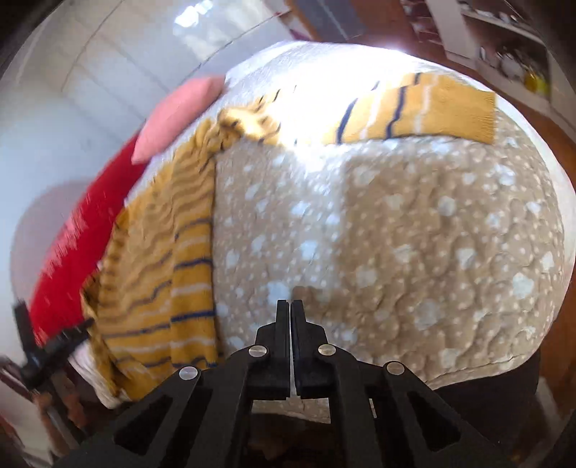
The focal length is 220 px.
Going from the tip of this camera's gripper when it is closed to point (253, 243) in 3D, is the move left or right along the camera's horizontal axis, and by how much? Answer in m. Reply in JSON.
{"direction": "left", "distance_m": 0.026}

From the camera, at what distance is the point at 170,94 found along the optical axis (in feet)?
1.934

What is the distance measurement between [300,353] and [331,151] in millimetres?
160

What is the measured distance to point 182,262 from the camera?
0.205 m

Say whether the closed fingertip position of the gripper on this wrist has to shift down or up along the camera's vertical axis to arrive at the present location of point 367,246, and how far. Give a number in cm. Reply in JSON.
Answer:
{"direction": "up", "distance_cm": 3.8}

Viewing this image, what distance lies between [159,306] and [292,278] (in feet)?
0.564

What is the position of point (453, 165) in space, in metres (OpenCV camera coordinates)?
(0.109, -0.054, 0.105)

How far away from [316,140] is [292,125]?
57mm

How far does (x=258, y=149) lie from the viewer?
0.242 meters

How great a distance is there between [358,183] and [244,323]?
5.24 inches

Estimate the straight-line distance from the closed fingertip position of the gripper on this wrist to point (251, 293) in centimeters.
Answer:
4.4

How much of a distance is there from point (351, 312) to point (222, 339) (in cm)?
11.1

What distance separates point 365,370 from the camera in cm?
6.8

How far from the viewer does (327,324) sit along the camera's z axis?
0.127 m

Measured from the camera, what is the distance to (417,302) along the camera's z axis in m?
0.101

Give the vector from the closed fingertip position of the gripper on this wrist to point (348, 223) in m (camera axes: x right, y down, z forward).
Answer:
(0.041, -0.053, 0.010)

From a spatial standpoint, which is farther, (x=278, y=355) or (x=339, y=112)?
(x=339, y=112)

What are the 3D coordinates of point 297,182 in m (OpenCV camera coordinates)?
(0.011, -0.055, 0.179)

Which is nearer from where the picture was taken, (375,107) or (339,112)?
(375,107)

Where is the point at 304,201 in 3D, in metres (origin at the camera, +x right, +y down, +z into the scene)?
(0.015, -0.037, 0.167)

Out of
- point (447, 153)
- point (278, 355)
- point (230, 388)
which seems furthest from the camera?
point (447, 153)

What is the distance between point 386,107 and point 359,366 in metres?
0.203

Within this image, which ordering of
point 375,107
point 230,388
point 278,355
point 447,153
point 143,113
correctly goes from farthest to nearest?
point 143,113
point 375,107
point 447,153
point 278,355
point 230,388

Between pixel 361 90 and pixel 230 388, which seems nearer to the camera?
pixel 230 388

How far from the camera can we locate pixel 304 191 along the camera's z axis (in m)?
0.170

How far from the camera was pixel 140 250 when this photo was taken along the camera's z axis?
32.5 cm

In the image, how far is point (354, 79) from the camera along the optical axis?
207 millimetres
